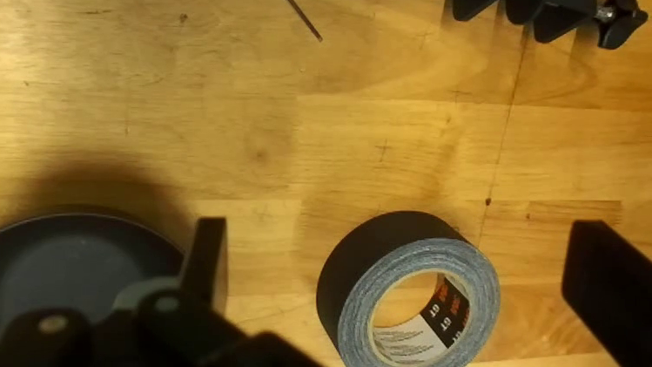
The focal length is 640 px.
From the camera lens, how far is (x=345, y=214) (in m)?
0.471

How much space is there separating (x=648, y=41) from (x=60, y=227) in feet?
1.462

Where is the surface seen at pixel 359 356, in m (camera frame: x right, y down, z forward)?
(0.023, 0.122, 0.463)

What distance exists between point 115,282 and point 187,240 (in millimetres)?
55

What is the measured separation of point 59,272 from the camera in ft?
1.333

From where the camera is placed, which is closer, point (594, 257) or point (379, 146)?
point (594, 257)

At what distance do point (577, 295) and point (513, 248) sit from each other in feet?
1.264

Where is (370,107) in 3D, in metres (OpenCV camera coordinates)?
(0.030, -0.053, 0.445)

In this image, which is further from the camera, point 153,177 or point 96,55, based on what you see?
point 153,177

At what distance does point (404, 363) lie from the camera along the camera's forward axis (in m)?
0.479

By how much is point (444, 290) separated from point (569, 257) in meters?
0.361

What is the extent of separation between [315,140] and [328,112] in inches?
0.84

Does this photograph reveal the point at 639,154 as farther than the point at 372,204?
Yes

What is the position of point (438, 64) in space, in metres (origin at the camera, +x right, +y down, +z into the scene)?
(0.078, -0.083, 0.450)

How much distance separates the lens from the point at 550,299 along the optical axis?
0.571 metres

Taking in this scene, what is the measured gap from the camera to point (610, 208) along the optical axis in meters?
0.554

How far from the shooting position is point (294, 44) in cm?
40.9

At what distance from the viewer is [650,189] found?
561 millimetres

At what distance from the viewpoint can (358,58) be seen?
42.8 cm

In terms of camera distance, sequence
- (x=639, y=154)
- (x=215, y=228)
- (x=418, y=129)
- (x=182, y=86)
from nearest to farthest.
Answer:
(x=215, y=228) < (x=182, y=86) < (x=418, y=129) < (x=639, y=154)

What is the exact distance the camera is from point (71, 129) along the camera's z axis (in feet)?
1.255

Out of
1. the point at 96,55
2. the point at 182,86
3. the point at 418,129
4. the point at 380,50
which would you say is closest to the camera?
the point at 96,55

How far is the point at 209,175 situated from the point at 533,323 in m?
0.324
